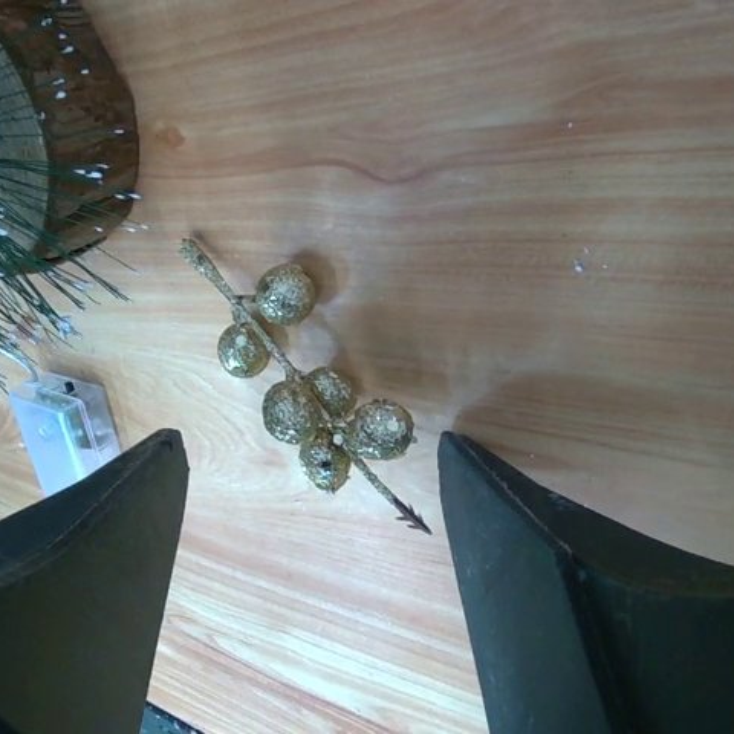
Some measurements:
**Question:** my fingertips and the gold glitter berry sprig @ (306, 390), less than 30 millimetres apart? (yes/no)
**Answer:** Yes.

